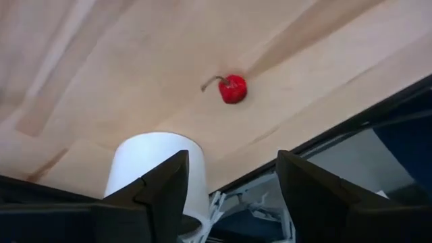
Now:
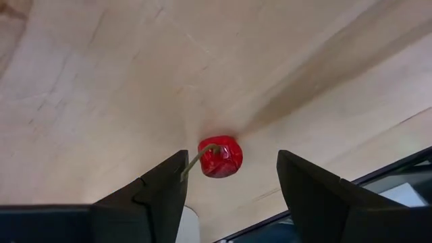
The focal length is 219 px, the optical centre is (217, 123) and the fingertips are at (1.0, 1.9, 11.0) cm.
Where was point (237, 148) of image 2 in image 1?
[244, 83]
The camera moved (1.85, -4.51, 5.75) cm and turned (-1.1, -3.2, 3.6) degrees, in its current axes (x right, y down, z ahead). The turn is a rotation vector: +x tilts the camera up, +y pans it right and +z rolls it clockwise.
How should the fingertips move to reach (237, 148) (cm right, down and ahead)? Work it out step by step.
Same point in image 1: (244, 83)
Lens distortion: small
With the camera's turn undone = (244, 83) rotated by (1.1, 3.2, -3.6) degrees = (254, 76)
Disparity in y = 76 - 148 = -72 px
Pixels from centre = 76 - 123 = -47 px
Depth = (focal length × move down - pixels from centre × move ahead) / disparity = (219 × (-4.51) - (-47) × 5.75) / (-72) = (-987.69 - (-270.25)) / (-72) = -717.44 / (-72) = 10.0 cm
Right of the camera = (x - centre x) × depth / focal length = (237 - 217) × 10.0 / 219 = 0.9 cm
Down from the camera = (y - centre y) × depth / focal length = (148 - 123) × 10.0 / 219 = 1.1 cm
From the fingertips = (right, down, depth) - fingertips = (0.9, 1.1, 10.0) - (1.0, 1.9, 11.0) = (-0.1, -0.8, -1.0) cm
Between the fingers? maybe
